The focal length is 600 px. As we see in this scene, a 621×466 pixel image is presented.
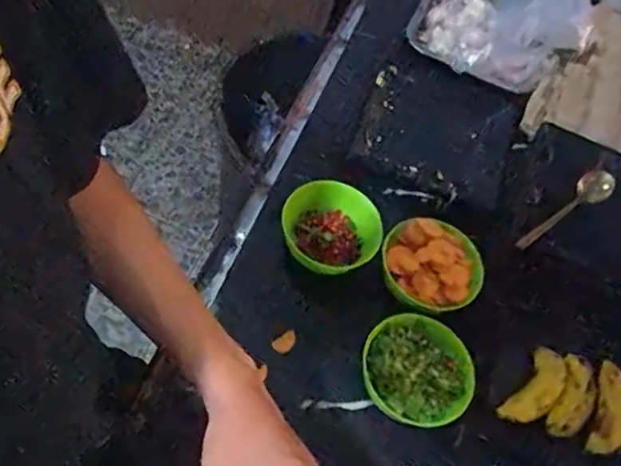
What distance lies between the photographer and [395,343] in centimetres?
61.1

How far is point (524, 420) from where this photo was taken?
0.628m

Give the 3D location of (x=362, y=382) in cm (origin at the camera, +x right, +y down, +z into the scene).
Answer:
(5.3, 15.3, 61.3)

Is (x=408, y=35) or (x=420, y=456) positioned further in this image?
(x=408, y=35)

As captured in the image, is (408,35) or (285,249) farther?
(408,35)

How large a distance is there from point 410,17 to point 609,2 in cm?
31.3

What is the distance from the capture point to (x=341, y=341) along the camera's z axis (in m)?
0.641

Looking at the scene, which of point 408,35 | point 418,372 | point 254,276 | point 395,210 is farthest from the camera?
point 408,35

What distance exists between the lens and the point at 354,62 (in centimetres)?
89.2

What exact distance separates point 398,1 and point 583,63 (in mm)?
293

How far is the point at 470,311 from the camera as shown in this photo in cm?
73.2

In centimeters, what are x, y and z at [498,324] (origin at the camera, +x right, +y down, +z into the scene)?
(22.4, 10.9, 72.5)

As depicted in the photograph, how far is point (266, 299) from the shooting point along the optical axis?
2.179 ft

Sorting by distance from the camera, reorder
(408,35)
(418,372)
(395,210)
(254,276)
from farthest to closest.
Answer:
1. (408,35)
2. (395,210)
3. (254,276)
4. (418,372)

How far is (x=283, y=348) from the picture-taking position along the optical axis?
2.059 ft

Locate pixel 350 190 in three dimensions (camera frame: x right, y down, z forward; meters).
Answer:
(0.045, -0.049, 0.681)

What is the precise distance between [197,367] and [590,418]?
42.9 cm

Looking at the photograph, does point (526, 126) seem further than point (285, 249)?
Yes

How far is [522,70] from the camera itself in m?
0.884

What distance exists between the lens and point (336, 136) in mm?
824

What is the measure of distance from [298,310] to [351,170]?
0.229 meters

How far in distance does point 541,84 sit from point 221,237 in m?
0.504

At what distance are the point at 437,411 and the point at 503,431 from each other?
89mm
